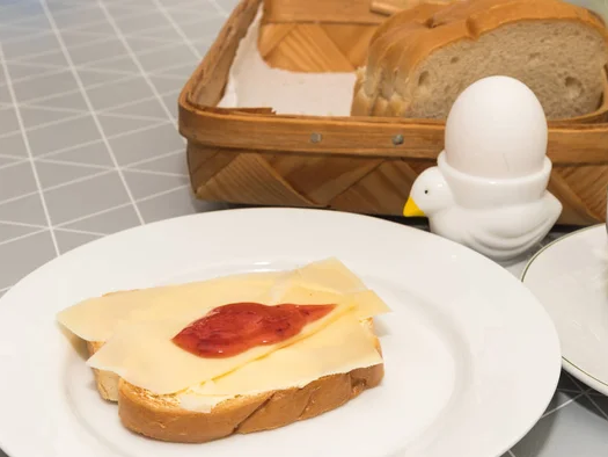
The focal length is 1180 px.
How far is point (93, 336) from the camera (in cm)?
46.2
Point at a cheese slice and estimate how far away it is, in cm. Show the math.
Pixel: (200, 297)
Endpoints: (59, 320), (351, 271)
Apparent span = √((351 − 59)² + (320 − 271)²) = 296 px
True span ≈ 12.1 cm
Depth = focal length × true span ÷ apparent span = 1180 × 12.1 ÷ 296 = 48.2 cm
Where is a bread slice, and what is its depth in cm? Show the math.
Pixel: (233, 410)
Endpoints: (119, 414), (381, 379)
Apparent span = √((381 − 119)² + (414 − 379)²) = 264 px
True span ≈ 9.8 cm
Depth = focal length × true span ÷ apparent span = 1180 × 9.8 ÷ 264 = 43.8 cm
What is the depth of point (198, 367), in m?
0.44
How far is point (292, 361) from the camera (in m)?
0.45
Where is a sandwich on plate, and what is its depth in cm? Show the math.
Pixel: (233, 349)
Endpoints: (87, 363), (376, 338)
Apparent span = √((376 − 87)² + (363 − 338)²) = 290 px
True span ≈ 11.1 cm
Depth = focal length × true span ÷ apparent span = 1180 × 11.1 ÷ 290 = 45.2 cm
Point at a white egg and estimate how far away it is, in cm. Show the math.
Pixel: (496, 130)
Endpoints: (446, 150), (543, 111)
Apparent span = √((543 − 446)² + (150 − 111)²) = 105 px
True span ≈ 4.7 cm
Depth = focal length × true span ÷ apparent span = 1180 × 4.7 ÷ 105 = 52.8 cm
